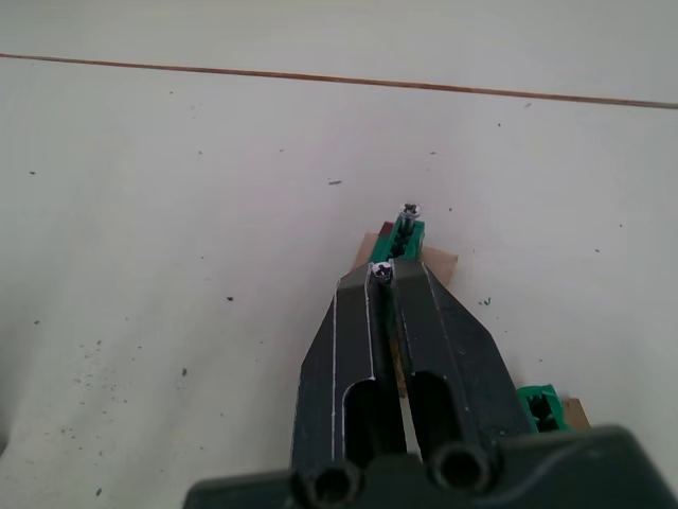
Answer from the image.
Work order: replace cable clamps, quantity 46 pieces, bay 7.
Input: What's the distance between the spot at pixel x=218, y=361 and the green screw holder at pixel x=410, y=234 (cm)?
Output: 5.6 centimeters
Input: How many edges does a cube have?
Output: Twelve edges
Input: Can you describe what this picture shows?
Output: A dark two-fingered gripper holds a small screw above a white surface, with green pieces on brown bases nearby.
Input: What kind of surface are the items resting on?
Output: A white, speckled flat surface
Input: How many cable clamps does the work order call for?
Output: The work order calls for 46 pieces.
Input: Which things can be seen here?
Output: A dark gripper, small cross-head screws, green pieces on brown bases, and scattered dark specks.
